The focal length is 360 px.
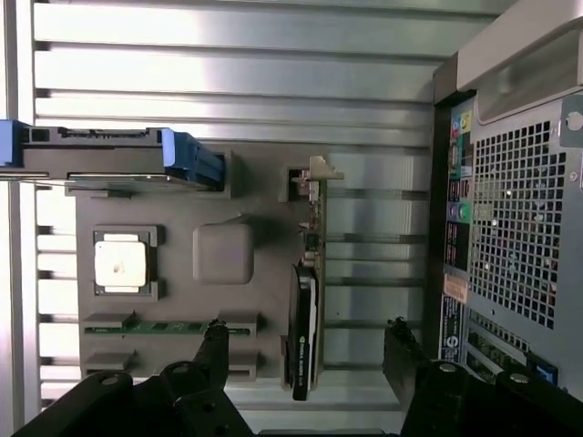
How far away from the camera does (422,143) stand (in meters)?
0.32

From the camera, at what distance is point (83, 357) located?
0.32 meters

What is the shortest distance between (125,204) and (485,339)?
0.31m

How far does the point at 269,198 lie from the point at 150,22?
184mm

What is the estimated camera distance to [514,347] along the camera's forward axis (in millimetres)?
217

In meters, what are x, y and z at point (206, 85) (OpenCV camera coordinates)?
(-0.074, -0.120, 0.312)

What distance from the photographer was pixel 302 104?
12.37 inches

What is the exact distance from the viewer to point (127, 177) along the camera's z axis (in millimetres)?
164

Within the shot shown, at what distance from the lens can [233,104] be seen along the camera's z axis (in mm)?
314

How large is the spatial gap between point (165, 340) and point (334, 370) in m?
0.16

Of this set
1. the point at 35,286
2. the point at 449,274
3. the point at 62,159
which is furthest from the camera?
the point at 35,286

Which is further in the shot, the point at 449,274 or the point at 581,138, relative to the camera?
the point at 449,274

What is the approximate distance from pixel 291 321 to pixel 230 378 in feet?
0.28

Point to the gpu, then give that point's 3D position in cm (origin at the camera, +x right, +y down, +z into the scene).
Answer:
[304, 314], at (0.9, 6.2, 24.3)

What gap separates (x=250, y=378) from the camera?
0.30 meters

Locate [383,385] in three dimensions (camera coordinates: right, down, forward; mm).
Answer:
(86, 152, 331)

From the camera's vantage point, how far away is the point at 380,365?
0.33 metres

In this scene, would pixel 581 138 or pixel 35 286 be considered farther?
pixel 35 286
